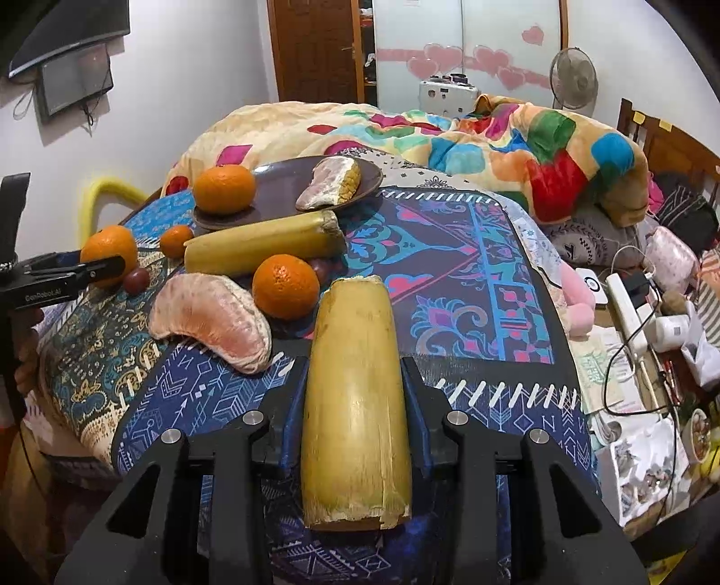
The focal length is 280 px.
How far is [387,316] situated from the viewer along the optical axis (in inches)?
4.74

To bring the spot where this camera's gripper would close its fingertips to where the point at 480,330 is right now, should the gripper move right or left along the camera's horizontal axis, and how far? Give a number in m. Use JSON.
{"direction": "right", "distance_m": 0.068}

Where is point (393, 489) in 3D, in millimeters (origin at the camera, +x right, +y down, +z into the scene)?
(12, 56, 67)

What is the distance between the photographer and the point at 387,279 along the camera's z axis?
0.569 ft

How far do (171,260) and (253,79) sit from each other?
259.5cm

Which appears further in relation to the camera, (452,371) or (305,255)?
(305,255)

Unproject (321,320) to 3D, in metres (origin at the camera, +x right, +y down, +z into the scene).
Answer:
(-0.013, 0.010, 0.121)

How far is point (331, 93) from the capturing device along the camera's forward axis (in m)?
2.057

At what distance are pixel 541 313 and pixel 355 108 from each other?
942mm

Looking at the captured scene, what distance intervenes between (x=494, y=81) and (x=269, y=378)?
2173 millimetres

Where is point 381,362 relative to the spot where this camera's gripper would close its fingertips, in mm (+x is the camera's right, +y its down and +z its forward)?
(10, -13, -29)

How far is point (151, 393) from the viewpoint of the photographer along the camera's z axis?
11.6cm

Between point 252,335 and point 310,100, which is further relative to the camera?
point 310,100

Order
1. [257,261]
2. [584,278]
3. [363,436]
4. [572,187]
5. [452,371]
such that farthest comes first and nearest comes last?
[584,278] > [572,187] > [257,261] > [452,371] > [363,436]

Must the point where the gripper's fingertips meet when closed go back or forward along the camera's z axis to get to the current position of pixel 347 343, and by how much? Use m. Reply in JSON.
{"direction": "back", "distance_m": 0.025}

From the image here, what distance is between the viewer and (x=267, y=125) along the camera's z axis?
0.646 m

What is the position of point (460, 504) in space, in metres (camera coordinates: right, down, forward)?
(0.024, 0.045, 0.045)

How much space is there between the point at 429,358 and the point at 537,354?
2.40 inches

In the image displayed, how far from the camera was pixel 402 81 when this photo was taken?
148.1 centimetres

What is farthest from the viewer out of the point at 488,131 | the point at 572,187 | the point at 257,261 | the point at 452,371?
the point at 488,131

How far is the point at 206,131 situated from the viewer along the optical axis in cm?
66.2

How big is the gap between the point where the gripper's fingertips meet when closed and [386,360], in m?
0.033

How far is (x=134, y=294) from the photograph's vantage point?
180mm

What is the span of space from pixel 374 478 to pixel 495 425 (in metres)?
0.064

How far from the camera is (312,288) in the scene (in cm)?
14.3

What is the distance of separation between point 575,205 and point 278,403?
22.65 inches

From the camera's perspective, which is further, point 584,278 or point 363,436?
point 584,278
